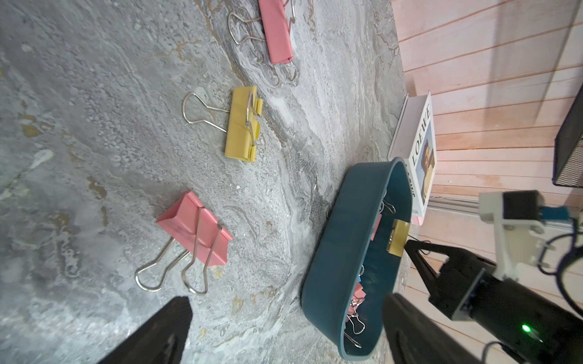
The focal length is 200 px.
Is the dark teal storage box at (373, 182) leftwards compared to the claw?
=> no
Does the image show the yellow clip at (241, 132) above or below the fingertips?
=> above
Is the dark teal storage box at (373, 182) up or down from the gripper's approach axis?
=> down
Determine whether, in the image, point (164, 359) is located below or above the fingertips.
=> below
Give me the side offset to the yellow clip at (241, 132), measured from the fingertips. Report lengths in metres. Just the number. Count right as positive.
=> -0.033
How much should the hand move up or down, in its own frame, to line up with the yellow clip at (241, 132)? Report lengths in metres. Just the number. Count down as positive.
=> -0.054
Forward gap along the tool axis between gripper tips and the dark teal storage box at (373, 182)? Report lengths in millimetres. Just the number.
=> 161
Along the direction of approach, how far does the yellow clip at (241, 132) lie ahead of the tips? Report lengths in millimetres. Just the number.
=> 88
